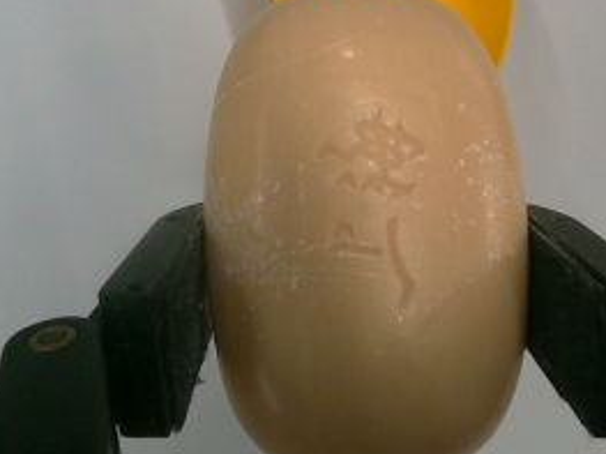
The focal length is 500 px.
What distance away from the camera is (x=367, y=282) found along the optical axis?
6.8 centimetres

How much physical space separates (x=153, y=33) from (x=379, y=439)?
0.616 ft

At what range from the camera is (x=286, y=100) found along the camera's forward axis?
2.76 inches

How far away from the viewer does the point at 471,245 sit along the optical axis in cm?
7.2

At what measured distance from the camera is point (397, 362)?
70 mm

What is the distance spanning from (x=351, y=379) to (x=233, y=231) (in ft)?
0.089

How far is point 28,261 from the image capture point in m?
0.195

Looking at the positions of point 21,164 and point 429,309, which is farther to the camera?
point 21,164

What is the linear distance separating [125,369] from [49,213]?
0.151 m

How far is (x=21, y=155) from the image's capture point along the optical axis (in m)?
0.201

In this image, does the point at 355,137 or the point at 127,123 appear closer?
the point at 355,137

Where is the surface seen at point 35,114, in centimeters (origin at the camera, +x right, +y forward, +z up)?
(-10.7, 20.3, 4.5)

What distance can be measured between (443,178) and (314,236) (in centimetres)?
2.0

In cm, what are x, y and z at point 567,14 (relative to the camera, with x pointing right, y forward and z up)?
(11.1, 20.2, 8.9)

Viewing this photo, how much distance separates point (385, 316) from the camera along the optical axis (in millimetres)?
69

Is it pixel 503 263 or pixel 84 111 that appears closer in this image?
pixel 503 263

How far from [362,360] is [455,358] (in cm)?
1.4

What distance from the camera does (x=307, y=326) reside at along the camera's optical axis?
0.233ft

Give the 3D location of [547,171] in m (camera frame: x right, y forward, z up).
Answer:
(0.096, 0.193, 0.022)

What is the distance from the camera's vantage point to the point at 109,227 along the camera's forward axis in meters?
0.195
